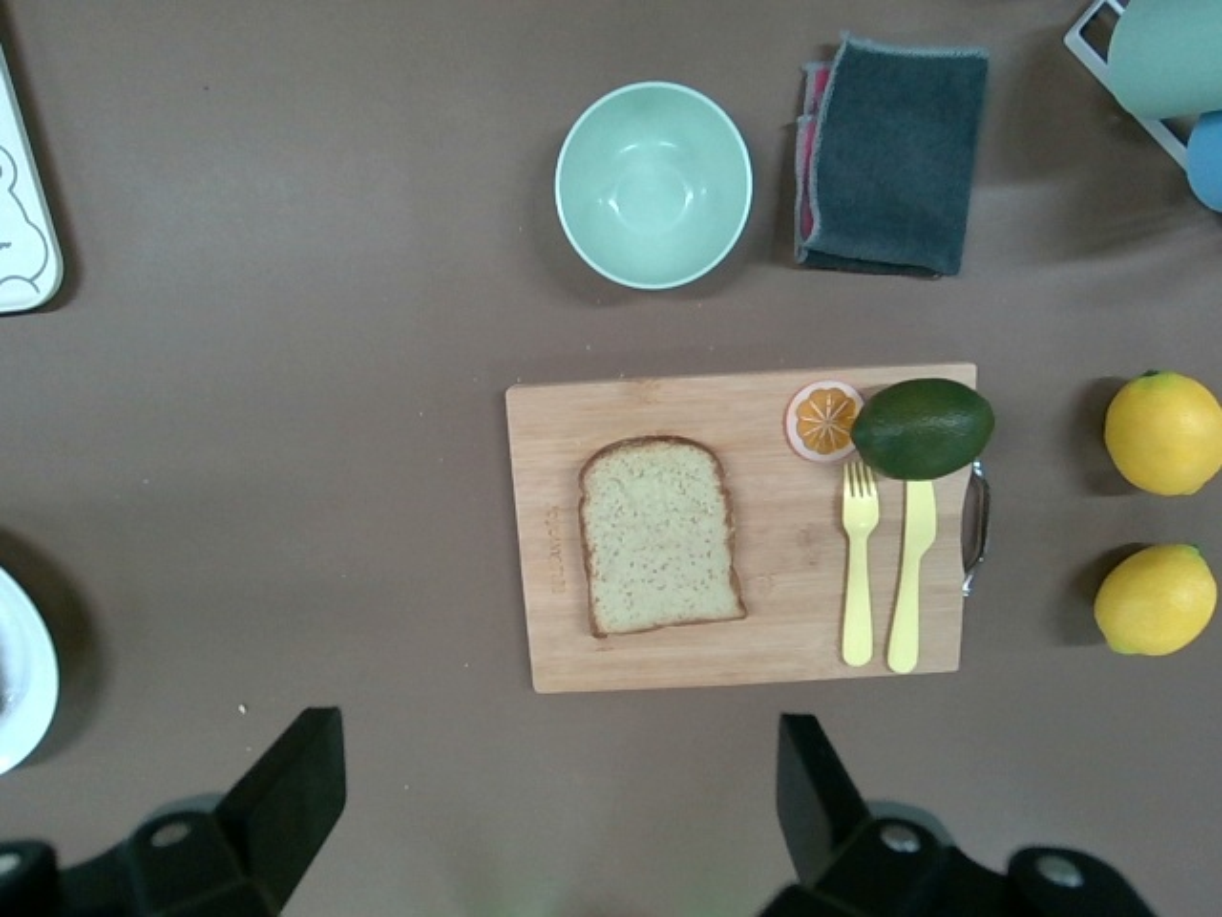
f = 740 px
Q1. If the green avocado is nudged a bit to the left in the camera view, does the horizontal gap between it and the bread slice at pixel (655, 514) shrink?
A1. yes

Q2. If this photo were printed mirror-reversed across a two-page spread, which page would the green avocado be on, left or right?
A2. left

